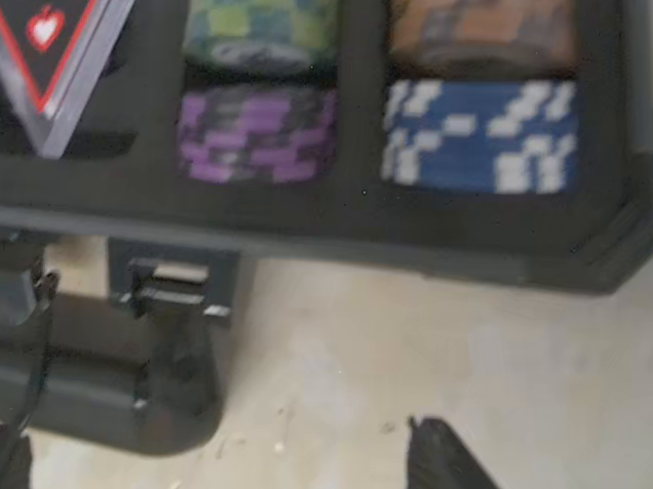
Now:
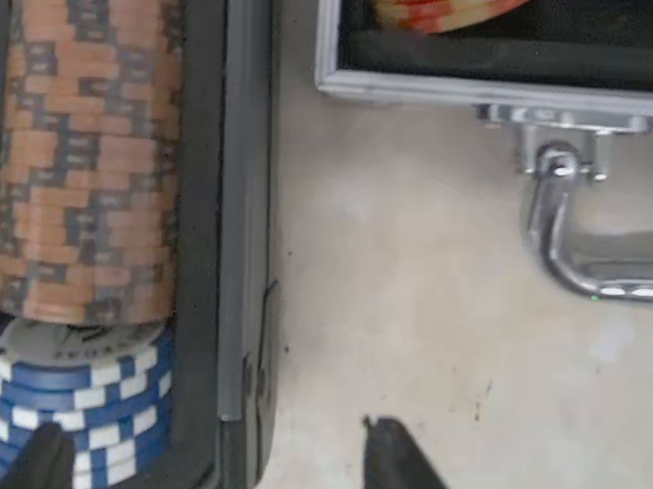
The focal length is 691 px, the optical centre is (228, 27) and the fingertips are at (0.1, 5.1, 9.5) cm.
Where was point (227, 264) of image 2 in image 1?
[631, 23]
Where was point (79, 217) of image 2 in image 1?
out of view
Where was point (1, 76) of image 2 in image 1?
out of view
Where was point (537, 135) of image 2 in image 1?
out of view
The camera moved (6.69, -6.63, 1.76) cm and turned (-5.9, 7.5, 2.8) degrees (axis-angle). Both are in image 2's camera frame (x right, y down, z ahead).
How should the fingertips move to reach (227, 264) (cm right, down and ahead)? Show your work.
Same point in image 1: (631, 23)
Lens distortion: small
Corrected for the turn = (631, 23) rotated by (5.9, -7.5, -2.8) degrees = (518, -62)
Disparity in y = -62 - 264 = -326 px
Pixels from centre = -62 - 27 = -89 px
Depth = (focal length * move down - pixels from centre * move ahead) / disparity = (691 * (-6.63) - (-89) * 1.76) / (-326) = (-4581.33 - (-156.64)) / (-326) = -4424.69 / (-326) = 13.6 cm
Right of the camera ~ 0.0 cm
Down from the camera ~ 4.3 cm
Offset = (right, down, depth) - fingertips = (0.0, 4.3, 13.6) - (0.1, 5.1, 9.5) = (-0.1, -0.8, 4.1) cm
Would closing now pinch that exact spot? no
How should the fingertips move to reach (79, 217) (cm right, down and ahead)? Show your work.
Same point in image 1: out of view, so can't triangulate
Depth by eye ~ 13.7 cm
Right of the camera ~ -2.9 cm
Down from the camera ~ 3.5 cm
Offset = (right, down, depth) - fingertips = (-2.9, 3.5, 13.7) - (0.1, 5.1, 9.5) = (-3.0, -1.6, 4.2) cm
Would closing now pinch that exact spot? no
